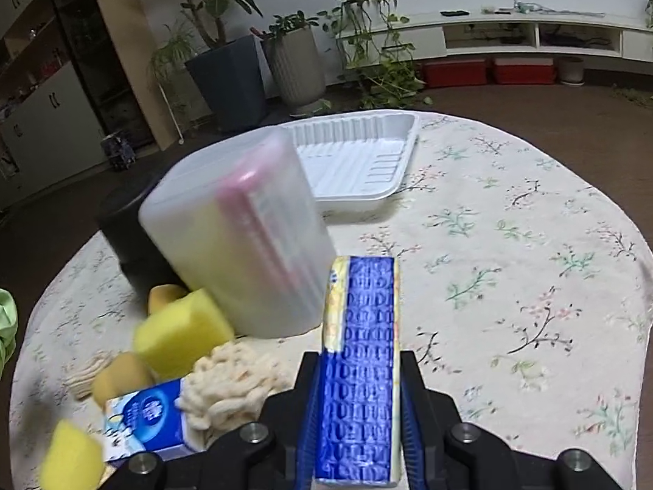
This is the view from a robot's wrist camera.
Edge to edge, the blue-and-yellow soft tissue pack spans 23 millimeters.
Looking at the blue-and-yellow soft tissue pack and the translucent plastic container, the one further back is the translucent plastic container.
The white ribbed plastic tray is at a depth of 449 millimeters.
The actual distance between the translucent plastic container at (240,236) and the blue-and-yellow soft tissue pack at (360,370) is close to 137 millimeters.
